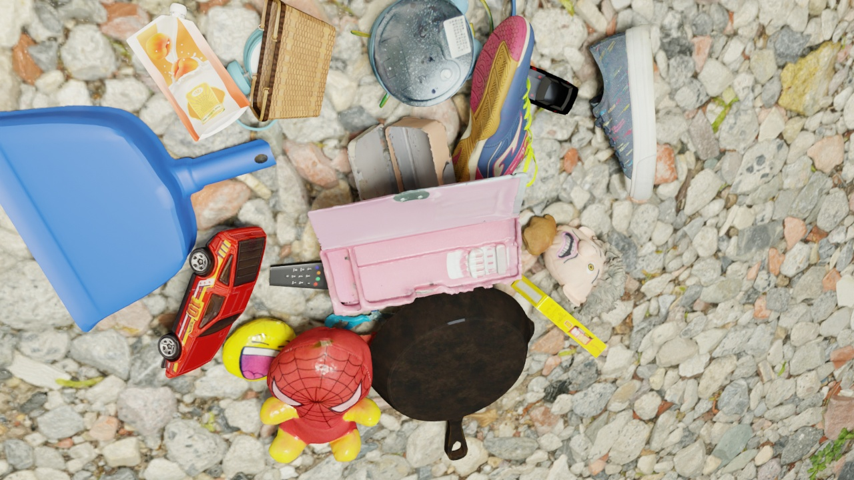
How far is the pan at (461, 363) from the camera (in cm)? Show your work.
Edges: (493, 288), (405, 415)
Real size ≈ 21.6 cm
Size in pixels = sqrt((493 - 405)^2 + (415 - 288)^2) = 155 px
Focal length ≈ 610 px
Depth = focal length * real size / size in pixels = 610 * 21.6 / 155 = 85.0 cm
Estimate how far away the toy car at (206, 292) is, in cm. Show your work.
Edges: (236, 228), (183, 374)
Real size ≈ 17.7 cm
Size in pixels = sqrt((236 - 183)^2 + (374 - 228)^2) = 155 px
Depth = focal length * real size / size in pixels = 610 * 17.7 / 155 = 69.7 cm
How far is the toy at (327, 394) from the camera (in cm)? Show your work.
Edges: (338, 328), (338, 461)
Real size ≈ 16.7 cm
Size in pixels = 461 - 328 = 133 px
Depth = focal length * real size / size in pixels = 610 * 16.7 / 133 = 76.6 cm
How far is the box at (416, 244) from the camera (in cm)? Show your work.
Edges: (322, 265), (520, 225)
Real size ≈ 22.8 cm
Size in pixels = sqrt((520 - 322)^2 + (265 - 225)^2) = 202 px
Depth = focal length * real size / size in pixels = 610 * 22.8 / 202 = 68.9 cm
